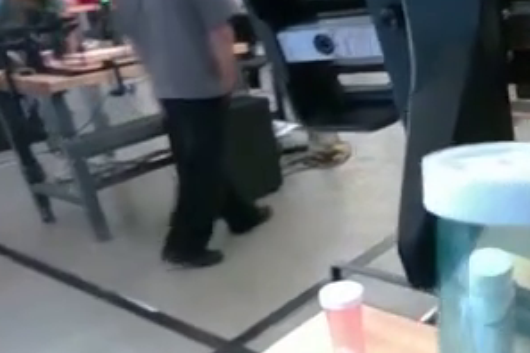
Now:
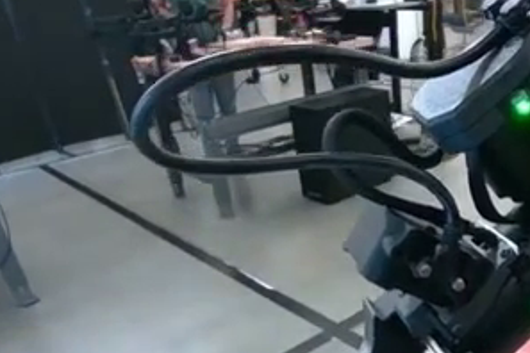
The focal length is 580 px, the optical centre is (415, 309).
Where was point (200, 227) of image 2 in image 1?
[73, 253]
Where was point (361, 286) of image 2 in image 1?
[254, 299]
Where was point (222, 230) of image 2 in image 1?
[98, 255]
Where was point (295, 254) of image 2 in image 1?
[180, 272]
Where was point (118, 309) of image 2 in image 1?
out of view
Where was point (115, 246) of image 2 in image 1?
out of view
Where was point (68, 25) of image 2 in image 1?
out of view
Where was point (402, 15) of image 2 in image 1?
hidden
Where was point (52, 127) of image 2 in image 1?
out of view
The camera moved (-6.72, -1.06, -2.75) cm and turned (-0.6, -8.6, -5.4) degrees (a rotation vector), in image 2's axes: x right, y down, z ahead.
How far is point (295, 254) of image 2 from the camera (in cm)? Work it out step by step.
Match in image 1: (180, 272)
Lens distortion: small
With the camera's turn undone = (180, 272) rotated by (0.6, 8.6, 5.4) degrees = (280, 251)
Parallax in x = 280 - 295 = -15 px
Pixels from centre = 280 - 415 = -135 px
Depth = (focal length * move right - pixels from centre * move ahead) / parallax = (580 * (-6.72) - (-135) * (-2.75)) / (-15) = (-3897.6 - 371.25) / (-15) = -4268.85 / (-15) = 284.6 cm
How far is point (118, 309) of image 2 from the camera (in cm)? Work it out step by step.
Match in image 1: out of view, so can't triangulate
Depth by eye ≈ 246.2 cm
